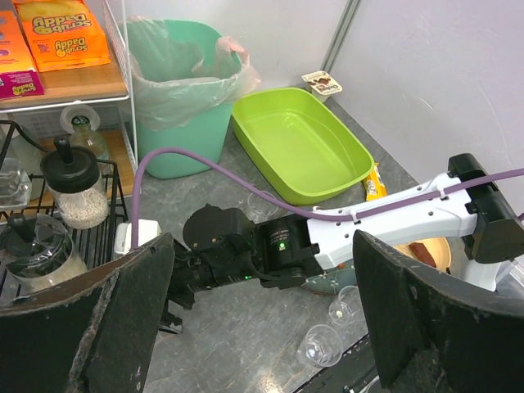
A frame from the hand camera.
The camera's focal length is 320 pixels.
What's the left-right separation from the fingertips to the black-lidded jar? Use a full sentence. The left-right offset of the black-lidded jar with respect to the end effector is 0.236 m left.
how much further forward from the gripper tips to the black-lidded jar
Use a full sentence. Ignoring sideways offset, the black-lidded jar is ahead of the fingertips along the approach axis by 0.197 m.
